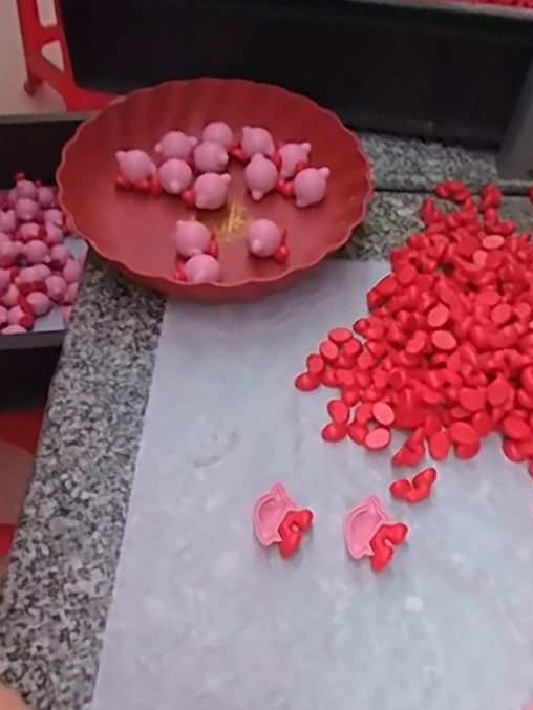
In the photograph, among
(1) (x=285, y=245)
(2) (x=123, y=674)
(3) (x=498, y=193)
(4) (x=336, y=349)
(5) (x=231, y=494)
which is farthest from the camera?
(3) (x=498, y=193)

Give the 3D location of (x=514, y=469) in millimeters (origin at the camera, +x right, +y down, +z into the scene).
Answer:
(163, 76, 425)

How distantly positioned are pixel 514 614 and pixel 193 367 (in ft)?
0.847

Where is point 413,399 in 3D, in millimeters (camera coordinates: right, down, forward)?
(96, 29, 420)

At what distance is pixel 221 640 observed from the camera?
34.6 cm

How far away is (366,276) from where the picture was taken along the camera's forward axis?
1.735 ft

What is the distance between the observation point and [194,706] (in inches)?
12.81

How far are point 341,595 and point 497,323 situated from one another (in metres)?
0.216

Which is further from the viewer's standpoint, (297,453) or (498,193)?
(498,193)

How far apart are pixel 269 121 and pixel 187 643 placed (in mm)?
453

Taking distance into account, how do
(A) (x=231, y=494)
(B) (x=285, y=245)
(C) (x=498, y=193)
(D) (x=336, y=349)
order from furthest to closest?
(C) (x=498, y=193) > (B) (x=285, y=245) > (D) (x=336, y=349) > (A) (x=231, y=494)

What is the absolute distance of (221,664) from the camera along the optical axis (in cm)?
34.0

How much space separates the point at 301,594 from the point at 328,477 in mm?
78

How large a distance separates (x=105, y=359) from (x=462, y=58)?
0.395 metres

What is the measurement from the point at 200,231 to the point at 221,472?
20.5cm

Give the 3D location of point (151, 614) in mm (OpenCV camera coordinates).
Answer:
(-64, 143, 349)

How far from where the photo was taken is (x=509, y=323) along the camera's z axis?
451mm

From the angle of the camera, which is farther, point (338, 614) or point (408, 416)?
point (408, 416)

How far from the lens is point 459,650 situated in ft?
1.140

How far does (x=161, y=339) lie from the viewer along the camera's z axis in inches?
18.84

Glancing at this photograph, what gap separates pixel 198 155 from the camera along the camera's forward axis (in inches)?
22.52

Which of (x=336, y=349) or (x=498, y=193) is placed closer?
(x=336, y=349)

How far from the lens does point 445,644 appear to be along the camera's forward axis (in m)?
0.350
